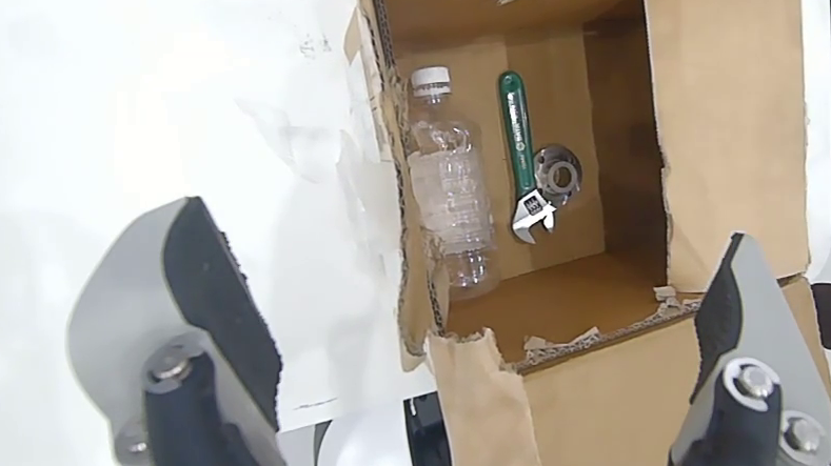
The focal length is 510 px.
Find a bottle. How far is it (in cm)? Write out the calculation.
Pixel: (444, 168)
Endpoints: (428, 68), (470, 296)
Apparent size = √((470 − 428)² + (296 − 68)²) = 232 px
Real size ≈ 18.9 cm
Distance from the camera = focal length × real size / apparent size = 510 × 18.9 / 232 = 41.5 cm
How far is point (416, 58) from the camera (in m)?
0.423
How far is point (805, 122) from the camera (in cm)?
37.2
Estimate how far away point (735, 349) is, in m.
0.093
